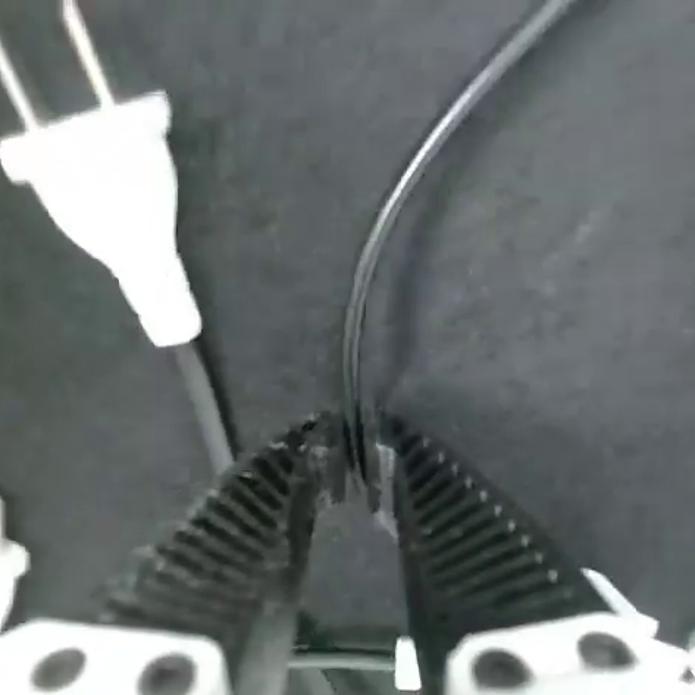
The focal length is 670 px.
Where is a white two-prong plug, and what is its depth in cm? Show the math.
Location: (100, 177)
Endpoints: (29, 186), (173, 165)
Apparent size = √((173 − 29)² + (186 − 165)²) = 146 px
Actual size ≈ 2.3 cm
Depth = focal length × actual size ÷ apparent size = 670 × 2.3 ÷ 146 = 10.6 cm
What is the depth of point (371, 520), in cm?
15.0
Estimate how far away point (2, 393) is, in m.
0.136
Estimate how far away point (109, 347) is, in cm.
13.1
